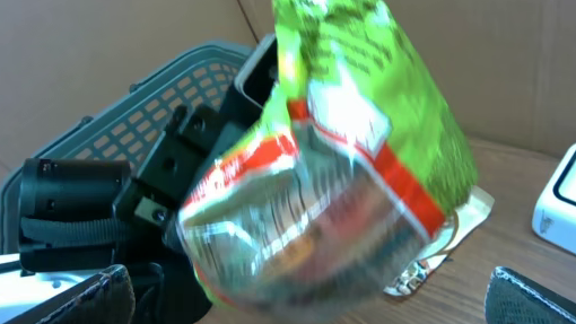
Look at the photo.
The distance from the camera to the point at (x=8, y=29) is 28.7 in.
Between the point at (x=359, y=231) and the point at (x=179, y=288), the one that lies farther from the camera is the point at (x=179, y=288).
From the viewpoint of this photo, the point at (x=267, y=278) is 4.1 in away.
